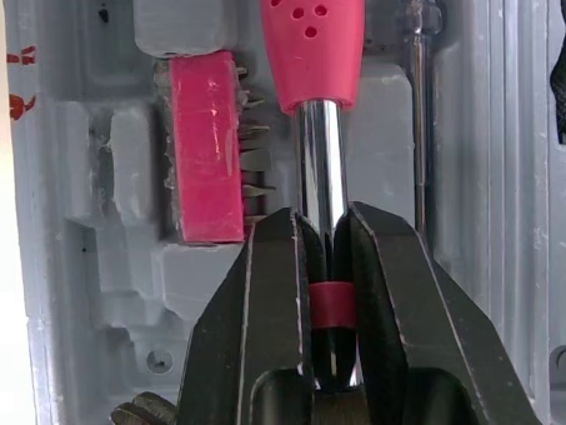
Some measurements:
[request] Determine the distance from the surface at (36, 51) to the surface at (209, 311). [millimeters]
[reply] 87mm
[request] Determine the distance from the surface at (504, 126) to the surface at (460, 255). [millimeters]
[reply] 33mm
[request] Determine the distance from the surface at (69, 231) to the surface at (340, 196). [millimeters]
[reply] 76mm
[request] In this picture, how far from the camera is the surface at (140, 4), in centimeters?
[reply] 12cm
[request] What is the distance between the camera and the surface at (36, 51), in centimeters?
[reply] 12cm
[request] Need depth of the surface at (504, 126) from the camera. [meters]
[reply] 0.12m
